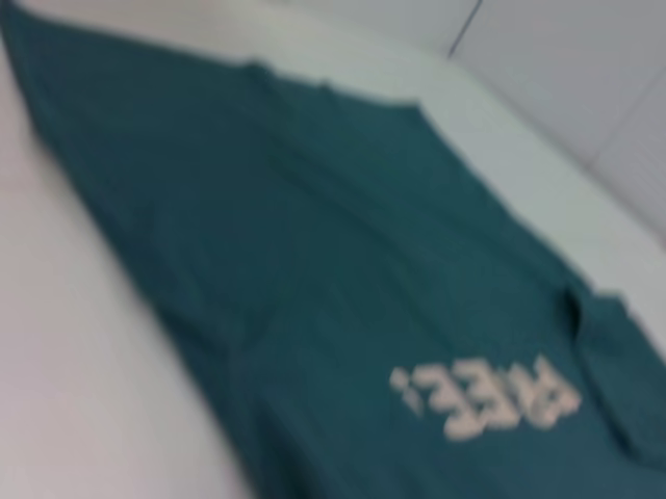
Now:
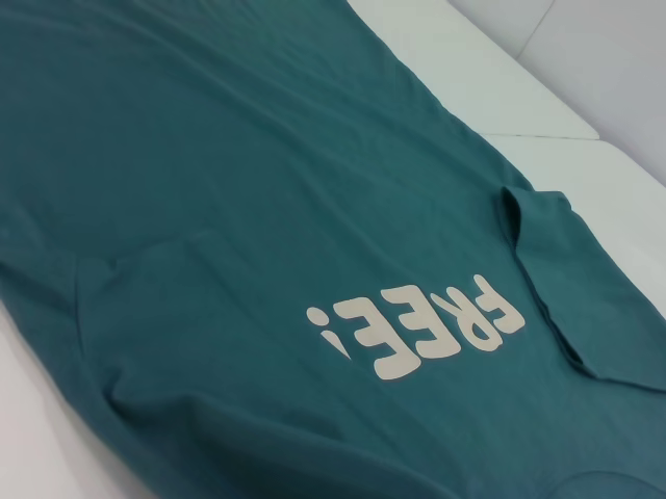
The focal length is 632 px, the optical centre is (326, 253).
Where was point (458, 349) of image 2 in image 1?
[518, 420]
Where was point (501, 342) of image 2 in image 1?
[557, 419]
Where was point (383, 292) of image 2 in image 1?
[456, 361]
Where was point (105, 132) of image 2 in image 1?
[242, 224]
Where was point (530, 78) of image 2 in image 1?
[597, 190]
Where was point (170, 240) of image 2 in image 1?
[288, 309]
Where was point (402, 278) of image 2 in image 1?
[472, 352]
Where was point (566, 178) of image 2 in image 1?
[627, 282]
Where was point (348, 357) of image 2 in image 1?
[423, 415]
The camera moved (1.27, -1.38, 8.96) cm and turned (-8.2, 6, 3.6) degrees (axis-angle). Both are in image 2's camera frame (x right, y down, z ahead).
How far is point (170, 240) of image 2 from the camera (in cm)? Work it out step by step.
Same point in image 1: (288, 309)
Lens distortion: small
Without the rotation = (288, 309) rotated by (8.2, -6, -3.6) degrees = (222, 223)
Parallax in x = 222 - 170 = 52 px
Pixels from centre = 222 - 326 = -104 px
Depth = (focal length * move right - pixels from centre * move ahead) / parallax = (632 * 1.27 - (-104) * 8.96) / 52 = (802.64 - (-931.84)) / 52 = 1734.48 / 52 = 33.4 cm
